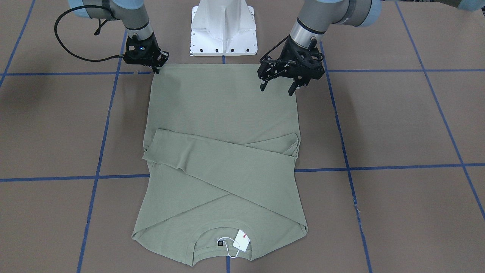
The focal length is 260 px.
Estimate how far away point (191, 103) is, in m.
0.933
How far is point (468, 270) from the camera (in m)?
0.749
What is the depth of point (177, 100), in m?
0.935
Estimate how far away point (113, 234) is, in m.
0.748
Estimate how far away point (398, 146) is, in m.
0.901
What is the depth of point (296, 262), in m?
0.734
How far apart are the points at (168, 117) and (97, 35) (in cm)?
48.5
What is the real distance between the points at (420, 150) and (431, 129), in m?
0.101
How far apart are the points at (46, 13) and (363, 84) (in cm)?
131.5
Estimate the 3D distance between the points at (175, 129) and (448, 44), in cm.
119.8
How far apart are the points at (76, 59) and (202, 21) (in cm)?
50.3
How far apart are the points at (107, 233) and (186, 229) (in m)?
0.225
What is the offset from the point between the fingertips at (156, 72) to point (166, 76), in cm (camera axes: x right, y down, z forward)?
3.8, 1.8, -0.3
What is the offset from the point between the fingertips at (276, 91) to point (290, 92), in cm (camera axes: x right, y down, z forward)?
4.3, 0.3, 0.9
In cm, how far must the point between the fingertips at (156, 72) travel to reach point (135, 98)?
12.9
